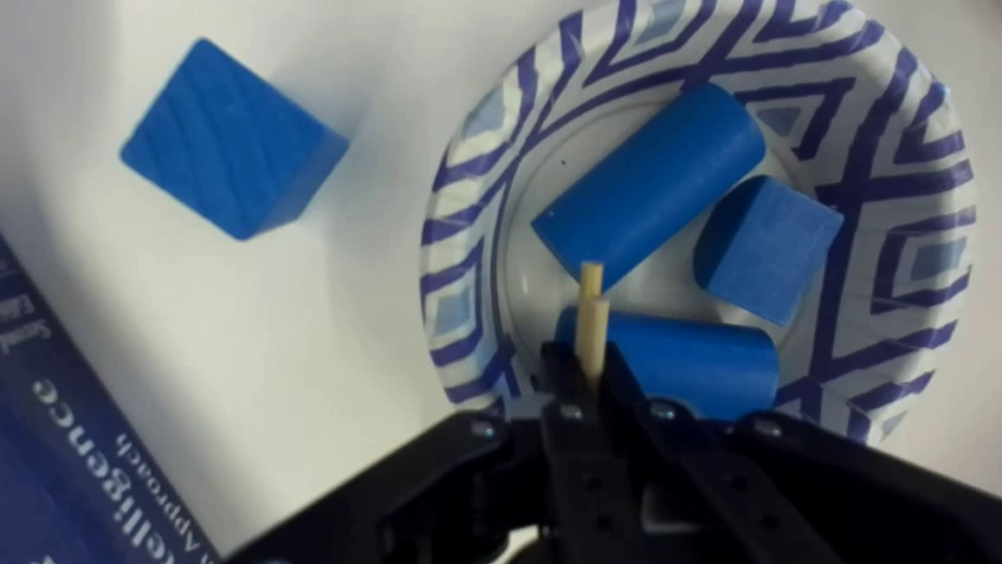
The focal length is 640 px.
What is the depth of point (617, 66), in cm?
15.9
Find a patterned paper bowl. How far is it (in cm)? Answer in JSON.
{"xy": [843, 98], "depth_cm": 16.7}
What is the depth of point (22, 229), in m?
0.181
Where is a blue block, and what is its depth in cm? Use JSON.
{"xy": [228, 145], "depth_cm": 12.7}
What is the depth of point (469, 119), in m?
0.148
